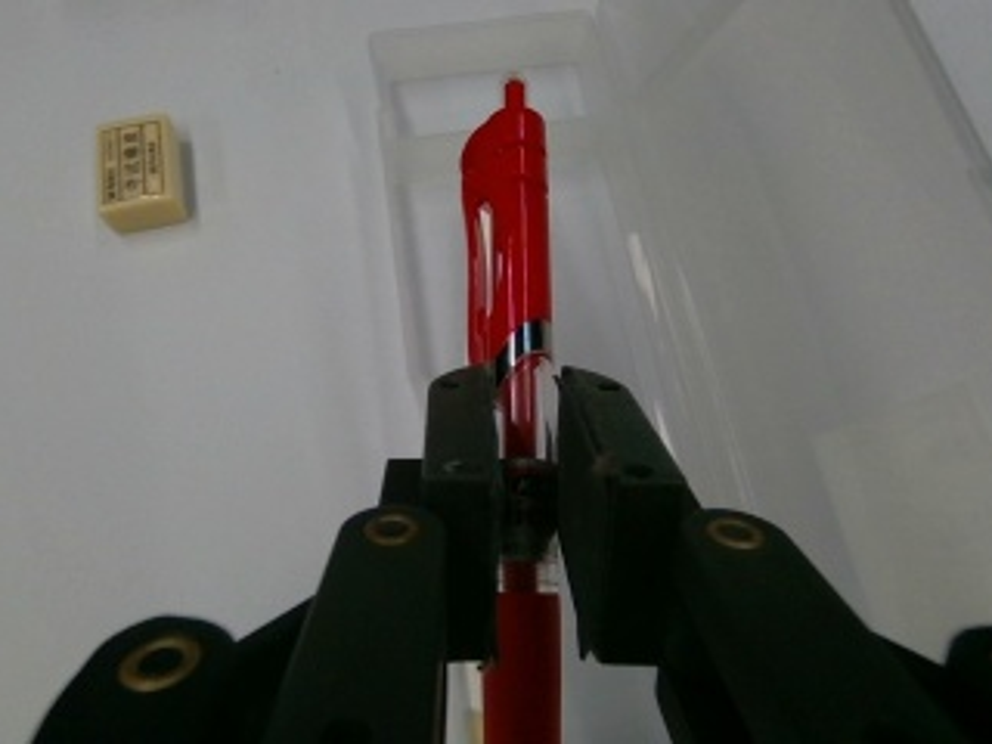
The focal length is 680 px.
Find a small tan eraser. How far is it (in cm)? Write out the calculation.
Location: (137, 175)
Opposite edges: (130, 118), (146, 228)
Span in pixels = sqrt((146 - 130)^2 + (228 - 118)^2) = 111 px
Real span: about 3.5 cm
Distance from the camera = focal length * real span / span in pixels = 680 * 3.5 / 111 = 21.4 cm
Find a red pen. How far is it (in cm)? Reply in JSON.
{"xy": [503, 159], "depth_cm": 9.9}
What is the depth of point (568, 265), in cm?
20.2
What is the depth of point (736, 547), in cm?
6.5
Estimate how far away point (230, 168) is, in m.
0.215
